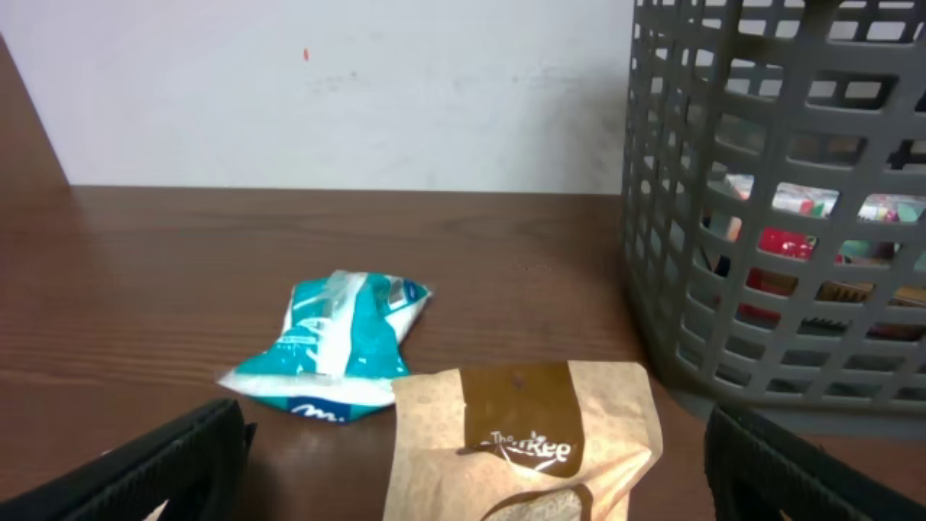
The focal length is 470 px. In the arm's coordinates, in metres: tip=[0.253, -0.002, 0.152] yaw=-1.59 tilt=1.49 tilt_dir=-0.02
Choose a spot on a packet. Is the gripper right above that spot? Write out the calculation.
Packet: at (528, 440)
Spot straight below the gripper: below the picture
Offset right in the picture: about 0.037 m
Offset up in the picture: about 0.107 m
Picture right, in the arm's axes = (cos(yaw), sin(yaw)) = (cos(-1.59), sin(-1.59)) = (-0.019, -1.000)
Picture up, in the arm's axes = (-sin(yaw), cos(yaw)) = (1.000, -0.019)
Move = offset right * picture right + offset up * picture up = 0.037 * (-0.019, -1.000) + 0.107 * (1.000, -0.019) = (0.106, -0.039) m
Target = tip + move = (0.253, -0.002) + (0.106, -0.039) = (0.359, -0.041) m
Distance to move = sqrt(0.106^2 + (-0.039)^2) = 0.113 m
Lined up (within 0.02 m)? 0.113 >= 0.02, so no
